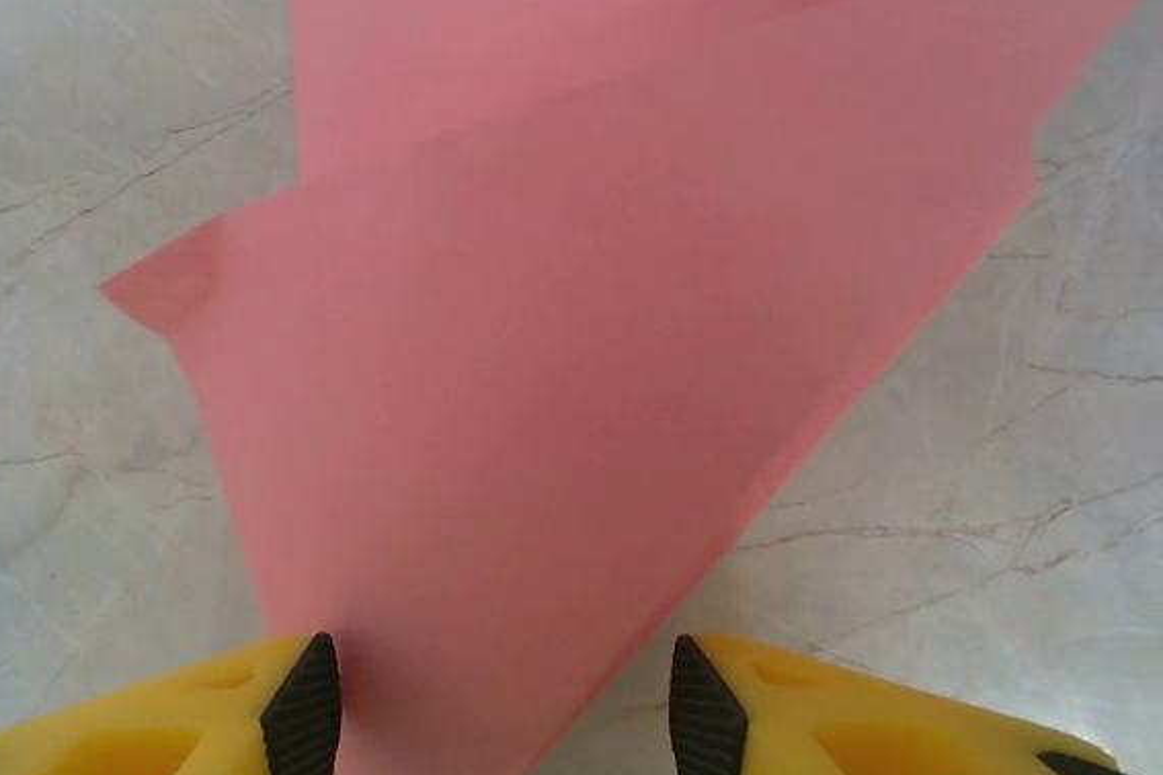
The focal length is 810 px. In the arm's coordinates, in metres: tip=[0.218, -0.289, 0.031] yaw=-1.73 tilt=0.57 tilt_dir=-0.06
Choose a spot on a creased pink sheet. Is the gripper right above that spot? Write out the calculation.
Creased pink sheet: at (509, 365)
Where the gripper would land: (508, 648)
Error right in the picture ≈ 0.001 m
Error up in the picture ≈ 0.039 m
Picture right, in the arm's axes = (cos(yaw), sin(yaw)) = (cos(-1.73), sin(-1.73)) = (-0.159, -0.987)
Picture up, in the arm's axes = (-sin(yaw), cos(yaw)) = (0.987, -0.159)
Move = error right × picture right + error up × picture up = 0.001 × (-0.159, -0.987) + 0.039 × (0.987, -0.159) = (0.038, -0.007) m
Goal = tip + move = (0.218, -0.289) + (0.038, -0.007) = (0.256, -0.296) m
Length of the move = √(0.038² + (-0.007)²) = 0.039 m
Lined up (within 0.02 m)? 0.039 ≥ 0.02, so no
